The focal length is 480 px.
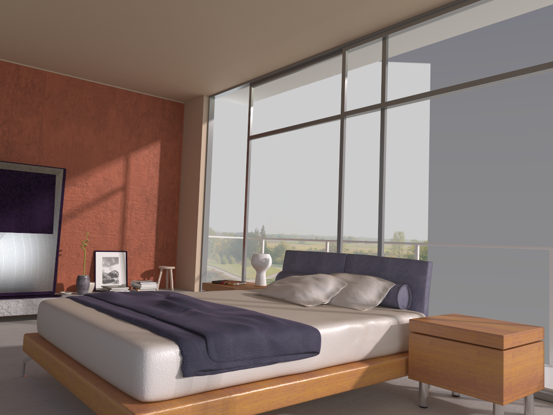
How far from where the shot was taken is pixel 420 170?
2413cm

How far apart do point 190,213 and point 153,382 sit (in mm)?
5130

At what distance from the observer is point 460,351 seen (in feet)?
9.48

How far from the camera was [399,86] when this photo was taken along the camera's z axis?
24.4 m

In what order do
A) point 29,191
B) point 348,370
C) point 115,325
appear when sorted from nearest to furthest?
point 115,325, point 348,370, point 29,191

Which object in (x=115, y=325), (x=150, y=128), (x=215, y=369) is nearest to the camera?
(x=215, y=369)

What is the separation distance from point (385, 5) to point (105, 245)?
475 centimetres

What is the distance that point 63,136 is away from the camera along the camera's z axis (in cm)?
636

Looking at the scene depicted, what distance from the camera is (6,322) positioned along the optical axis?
5.50 metres

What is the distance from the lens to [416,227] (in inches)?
942

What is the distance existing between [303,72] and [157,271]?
11.8 ft

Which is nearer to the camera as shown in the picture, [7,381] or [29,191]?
[7,381]

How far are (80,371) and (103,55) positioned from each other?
13.8ft

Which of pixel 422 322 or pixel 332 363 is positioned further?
pixel 422 322

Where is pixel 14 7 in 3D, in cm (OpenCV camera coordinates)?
(-248, -189, 454)

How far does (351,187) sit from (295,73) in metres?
18.3

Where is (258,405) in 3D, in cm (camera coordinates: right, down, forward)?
(-9, 99, 240)

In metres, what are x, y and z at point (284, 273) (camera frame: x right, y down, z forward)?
(0.08, 0.64, 4.65)

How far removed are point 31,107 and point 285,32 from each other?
3503 mm

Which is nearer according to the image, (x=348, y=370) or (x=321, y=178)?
(x=348, y=370)

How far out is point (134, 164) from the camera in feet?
22.9

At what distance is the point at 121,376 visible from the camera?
87.8 inches

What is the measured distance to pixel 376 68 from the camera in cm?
2448
